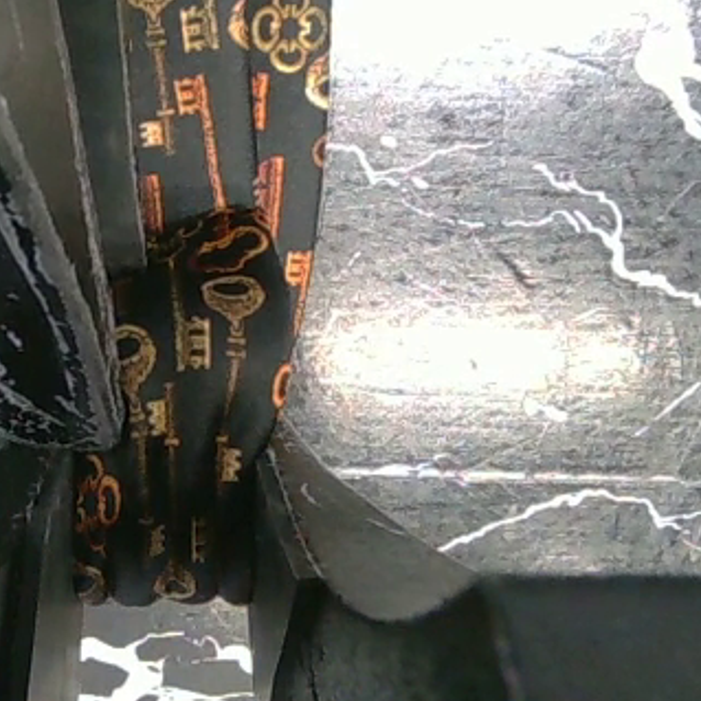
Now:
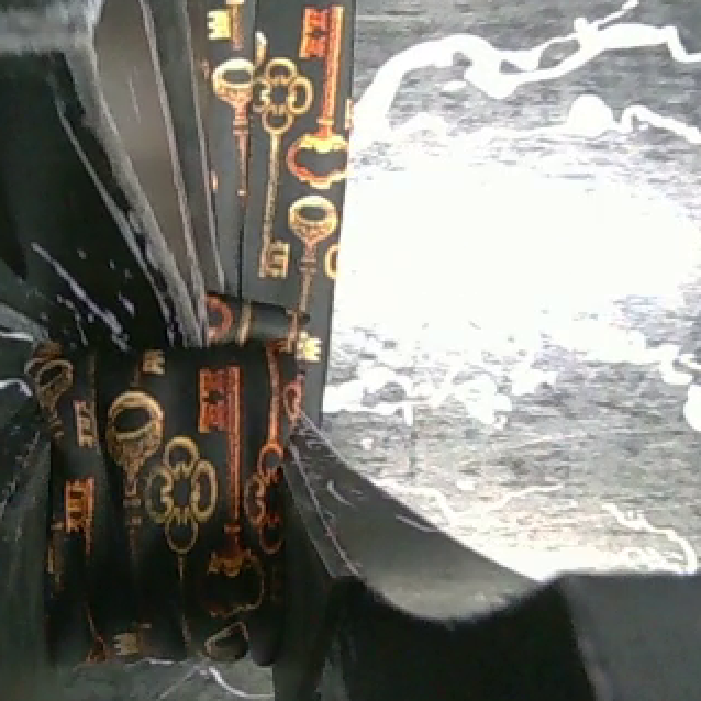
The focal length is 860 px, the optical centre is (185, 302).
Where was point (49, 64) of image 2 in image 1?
moved
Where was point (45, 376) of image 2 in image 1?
moved
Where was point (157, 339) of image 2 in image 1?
moved
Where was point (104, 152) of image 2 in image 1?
moved
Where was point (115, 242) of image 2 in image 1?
moved
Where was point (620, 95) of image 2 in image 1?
out of view
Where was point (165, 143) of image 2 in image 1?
moved
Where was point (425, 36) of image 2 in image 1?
out of view
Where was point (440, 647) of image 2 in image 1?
on the gripper
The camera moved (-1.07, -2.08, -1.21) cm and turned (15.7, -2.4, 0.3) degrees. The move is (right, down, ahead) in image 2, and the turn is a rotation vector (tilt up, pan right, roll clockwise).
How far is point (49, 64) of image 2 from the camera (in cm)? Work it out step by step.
Match in image 1: it moved, so can't triangulate
Depth by eye ~ 6.8 cm
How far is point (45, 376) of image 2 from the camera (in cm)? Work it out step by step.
Match in image 1: it moved, so can't triangulate
Depth by eye ~ 12.3 cm
